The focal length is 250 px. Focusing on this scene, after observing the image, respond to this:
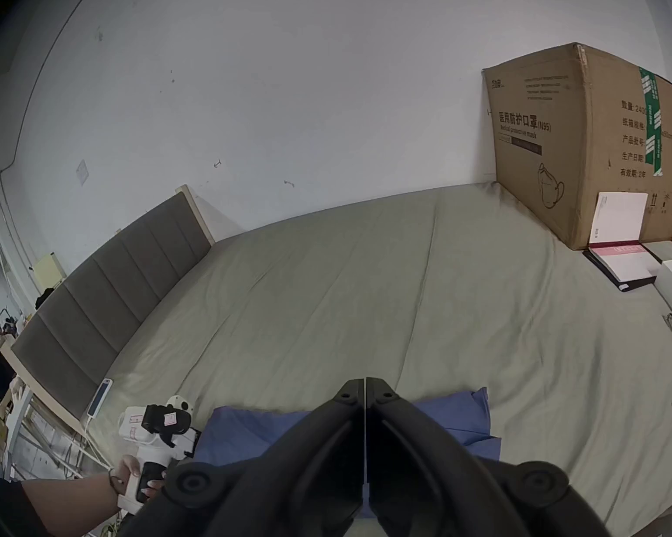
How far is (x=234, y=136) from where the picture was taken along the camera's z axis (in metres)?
1.012

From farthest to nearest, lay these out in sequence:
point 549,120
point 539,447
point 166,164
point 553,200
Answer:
point 166,164
point 553,200
point 549,120
point 539,447

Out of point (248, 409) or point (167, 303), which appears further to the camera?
point (167, 303)

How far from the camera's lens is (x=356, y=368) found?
0.384 meters

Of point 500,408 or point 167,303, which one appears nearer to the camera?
point 500,408

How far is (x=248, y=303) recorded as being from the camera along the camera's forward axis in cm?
65.8

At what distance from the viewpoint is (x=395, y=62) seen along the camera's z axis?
73.0 centimetres

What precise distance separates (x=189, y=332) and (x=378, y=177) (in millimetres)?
924

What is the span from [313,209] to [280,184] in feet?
0.650

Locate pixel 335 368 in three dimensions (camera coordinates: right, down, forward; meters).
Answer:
(-0.003, 0.169, 0.395)

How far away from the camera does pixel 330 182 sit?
3.524 feet

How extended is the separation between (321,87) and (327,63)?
10.8 cm

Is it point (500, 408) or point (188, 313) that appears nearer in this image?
point (500, 408)

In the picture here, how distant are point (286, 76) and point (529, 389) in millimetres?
1232

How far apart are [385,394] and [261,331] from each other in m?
0.498

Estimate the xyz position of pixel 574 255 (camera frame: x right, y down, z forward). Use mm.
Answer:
(566, -40, 405)

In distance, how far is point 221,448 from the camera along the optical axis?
30.8 cm

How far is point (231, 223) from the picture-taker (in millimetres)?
1286

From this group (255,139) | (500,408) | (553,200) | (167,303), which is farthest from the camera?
(255,139)

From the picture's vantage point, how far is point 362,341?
430 mm

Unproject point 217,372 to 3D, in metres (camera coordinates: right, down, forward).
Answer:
(-0.262, 0.220, 0.469)

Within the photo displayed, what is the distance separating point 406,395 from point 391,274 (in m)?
0.304

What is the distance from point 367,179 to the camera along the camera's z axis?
1036 mm
